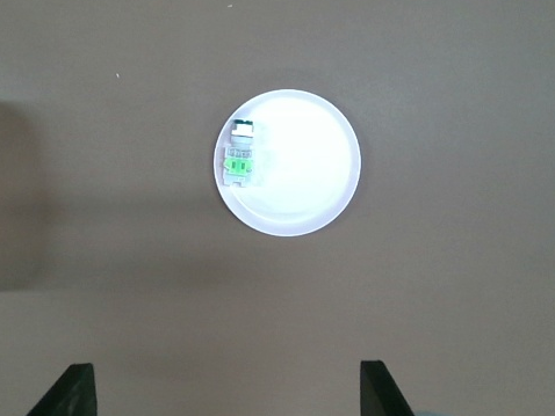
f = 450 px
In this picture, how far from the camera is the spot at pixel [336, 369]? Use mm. About 626 millimeters.
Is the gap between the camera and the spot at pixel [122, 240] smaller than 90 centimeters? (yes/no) Yes.
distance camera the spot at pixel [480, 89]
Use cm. About 57.9 centimeters.
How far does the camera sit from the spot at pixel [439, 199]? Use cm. About 59.7 centimeters.
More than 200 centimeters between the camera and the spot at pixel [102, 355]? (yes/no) No.
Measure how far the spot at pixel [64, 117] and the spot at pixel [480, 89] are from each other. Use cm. About 53.7 centimeters.
